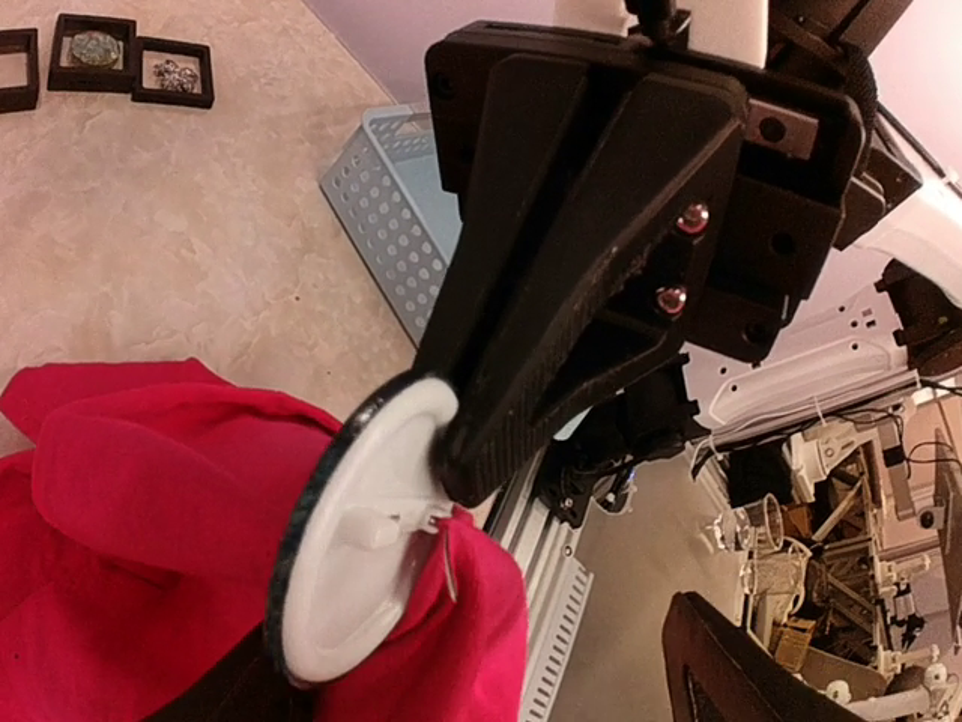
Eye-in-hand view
From the red garment @ (98, 570), is the silver jewel @ (95, 48) down or up in the frame? Up
So if the arm pushes the gripper 6 inches forward, do the fingertips end up past the silver jewel @ (95, 48) or not? Write 1 for yes and 0 for no. 0
For horizontal centring in the photo, must the red garment @ (98, 570) travel left or right? Right
From the camera's view, is my hand to the right of the silver jewel @ (95, 48)? Write 1 for yes and 0 for no. 1
